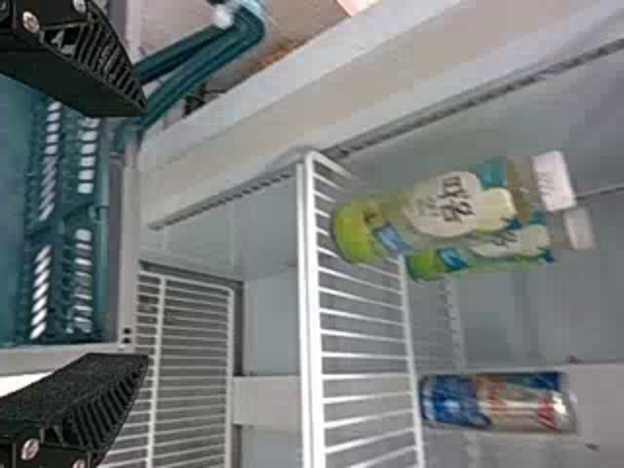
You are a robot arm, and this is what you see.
### With point 431,143 as zero, what's the depth of point 527,283 in centimetres? Number only.
16.8

### Can you tell how far point 279,305 is from the camera in centimetres? Number only.
80.3

### Along the viewing direction, how far away is point 570,287 in centimetres? Number only.
52.1

### Point 470,30 is how far from the camera in centimetres? Number only.
26.2

### What's the depth of point 223,145 in this frame in centimetres? Number only.
37.9

